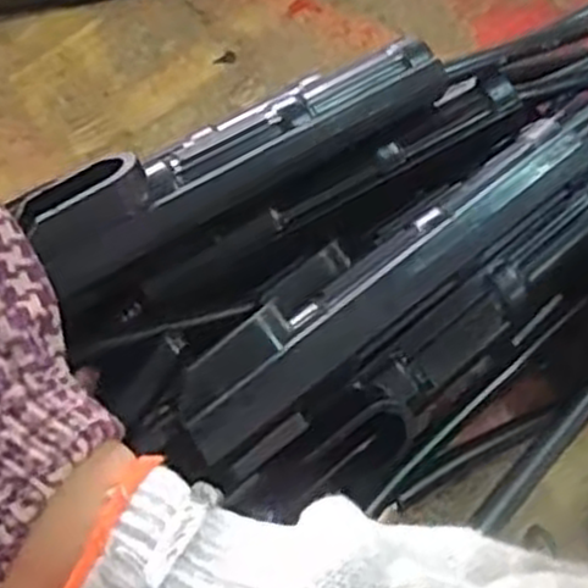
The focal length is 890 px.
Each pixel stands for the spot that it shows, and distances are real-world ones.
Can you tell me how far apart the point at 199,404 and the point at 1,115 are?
0.666 feet

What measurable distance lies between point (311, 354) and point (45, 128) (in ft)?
0.639

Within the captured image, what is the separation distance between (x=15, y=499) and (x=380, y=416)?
12.0cm

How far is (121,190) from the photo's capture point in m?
0.279

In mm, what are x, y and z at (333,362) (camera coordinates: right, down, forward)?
(12, 19, 270)

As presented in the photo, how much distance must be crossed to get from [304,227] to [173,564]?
0.138 metres

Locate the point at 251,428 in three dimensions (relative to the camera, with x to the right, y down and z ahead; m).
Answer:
(-0.011, 0.037, 0.265)

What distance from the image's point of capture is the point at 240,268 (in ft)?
1.024

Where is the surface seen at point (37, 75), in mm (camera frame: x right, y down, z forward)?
(-117, -101, 405)

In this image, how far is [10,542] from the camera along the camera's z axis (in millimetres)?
212

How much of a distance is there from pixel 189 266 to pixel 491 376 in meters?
0.118

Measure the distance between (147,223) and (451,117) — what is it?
0.406 ft

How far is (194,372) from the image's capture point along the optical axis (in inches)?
10.48

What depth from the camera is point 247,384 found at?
265 millimetres

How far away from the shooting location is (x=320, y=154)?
303mm

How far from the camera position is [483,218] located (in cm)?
27.9

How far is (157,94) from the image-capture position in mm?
399

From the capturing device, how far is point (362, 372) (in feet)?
0.961
